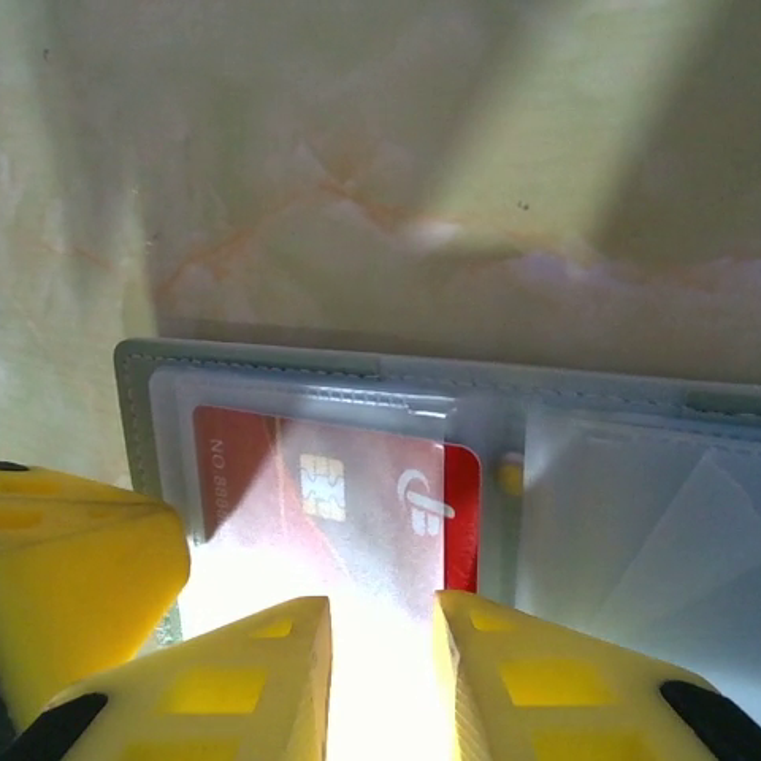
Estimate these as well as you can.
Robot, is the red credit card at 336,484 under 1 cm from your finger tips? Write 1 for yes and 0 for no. 0
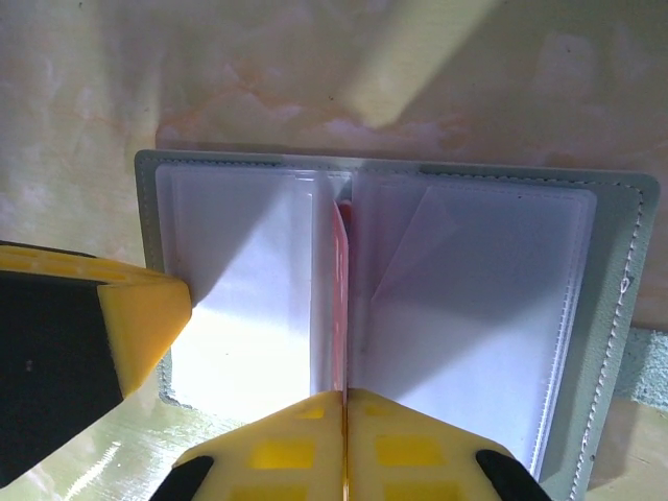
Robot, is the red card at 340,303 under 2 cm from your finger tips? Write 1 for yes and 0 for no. 0
